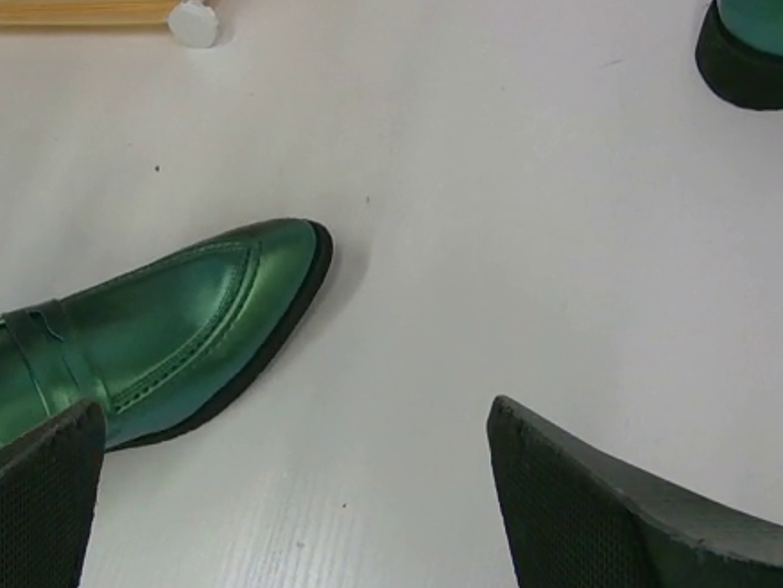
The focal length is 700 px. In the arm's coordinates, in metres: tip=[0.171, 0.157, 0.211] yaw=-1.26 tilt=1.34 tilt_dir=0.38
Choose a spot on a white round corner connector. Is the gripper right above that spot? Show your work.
White round corner connector: pixel (194, 24)
Going straight down, the gripper lands at: (431, 550)
Gap right in the picture ≈ -0.133 m
Gap up in the picture ≈ 0.365 m
Picture right, in the arm's axes = (cos(yaw), sin(yaw)) = (cos(-1.26), sin(-1.26)) = (0.306, -0.952)
Picture up, in the arm's axes = (-sin(yaw), cos(yaw)) = (0.952, 0.306)
Move = gap right × picture right + gap up × picture up = -0.133 × (0.306, -0.952) + 0.365 × (0.952, 0.306) = (0.307, 0.238) m
Target = tip + move = (0.171, 0.157) + (0.307, 0.238) = (0.478, 0.395) m
Distance to move = √(0.307² + 0.238²) = 0.388 m
Lined up (within 0.02 m)? 0.388 ≥ 0.02, so no
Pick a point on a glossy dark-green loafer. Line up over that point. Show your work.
Glossy dark-green loafer: pixel (167, 341)
Going straight down, the gripper lands at: (431, 550)
Gap right in the picture ≈ -0.110 m
Gap up in the picture ≈ 0.095 m
Picture right, in the arm's axes = (cos(yaw), sin(yaw)) = (cos(-1.26), sin(-1.26)) = (0.306, -0.952)
Picture up, in the arm's axes = (-sin(yaw), cos(yaw)) = (0.952, 0.306)
Move = gap right × picture right + gap up × picture up = -0.110 × (0.306, -0.952) + 0.095 × (0.952, 0.306) = (0.057, 0.134) m
Target = tip + move = (0.171, 0.157) + (0.057, 0.134) = (0.228, 0.291) m
Distance to move = √(0.057² + 0.134²) = 0.146 m
Lined up already (within 0.02 m)? 0.146 ≥ 0.02, so no
